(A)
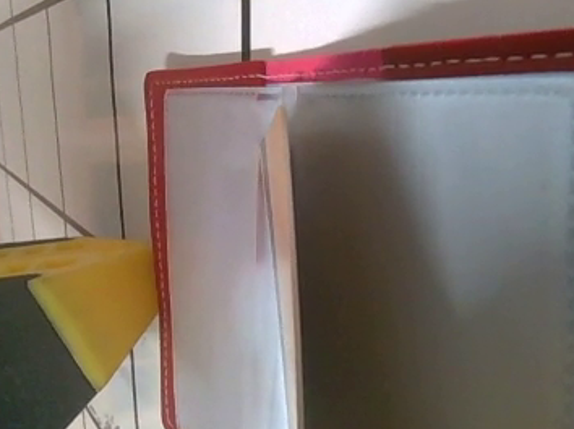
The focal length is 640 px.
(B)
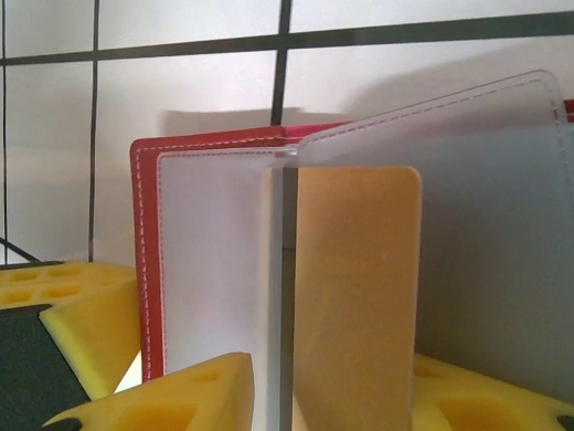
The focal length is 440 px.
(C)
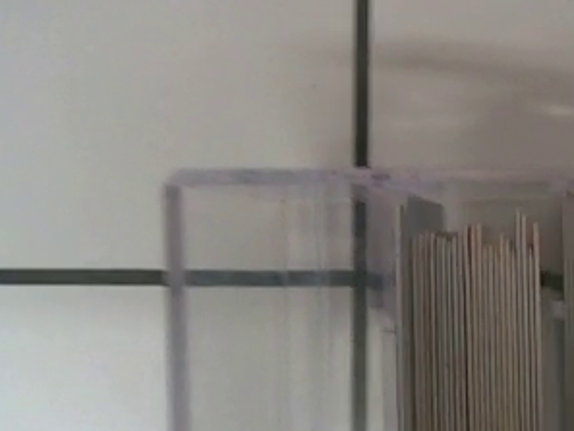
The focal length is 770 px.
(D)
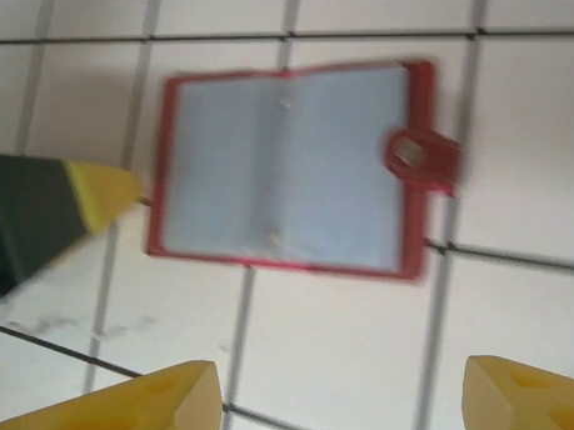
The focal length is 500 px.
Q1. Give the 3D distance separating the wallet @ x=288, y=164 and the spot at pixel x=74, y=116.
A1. around 17.1 centimetres

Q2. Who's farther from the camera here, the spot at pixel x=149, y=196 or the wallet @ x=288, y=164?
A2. the spot at pixel x=149, y=196

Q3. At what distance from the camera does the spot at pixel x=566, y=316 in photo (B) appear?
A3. around 7.3 centimetres

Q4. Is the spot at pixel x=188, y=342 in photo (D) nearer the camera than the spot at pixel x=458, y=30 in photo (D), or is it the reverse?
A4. the spot at pixel x=458, y=30 in photo (D)

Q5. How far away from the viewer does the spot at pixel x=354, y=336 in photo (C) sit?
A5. around 18.3 centimetres

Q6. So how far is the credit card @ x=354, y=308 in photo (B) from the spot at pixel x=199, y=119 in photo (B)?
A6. around 8.8 centimetres

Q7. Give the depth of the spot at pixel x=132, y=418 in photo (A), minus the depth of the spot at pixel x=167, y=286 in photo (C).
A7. 6.6 centimetres

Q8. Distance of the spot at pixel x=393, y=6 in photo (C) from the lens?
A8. around 18.5 centimetres

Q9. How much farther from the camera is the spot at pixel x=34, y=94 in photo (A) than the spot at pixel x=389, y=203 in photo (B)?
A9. 27.9 centimetres

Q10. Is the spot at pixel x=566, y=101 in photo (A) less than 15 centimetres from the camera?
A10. yes

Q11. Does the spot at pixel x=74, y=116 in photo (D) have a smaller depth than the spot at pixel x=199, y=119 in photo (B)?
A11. no

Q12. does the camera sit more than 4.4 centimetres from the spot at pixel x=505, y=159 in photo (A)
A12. yes

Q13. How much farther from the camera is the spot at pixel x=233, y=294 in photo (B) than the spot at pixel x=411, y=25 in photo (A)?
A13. 2.0 centimetres

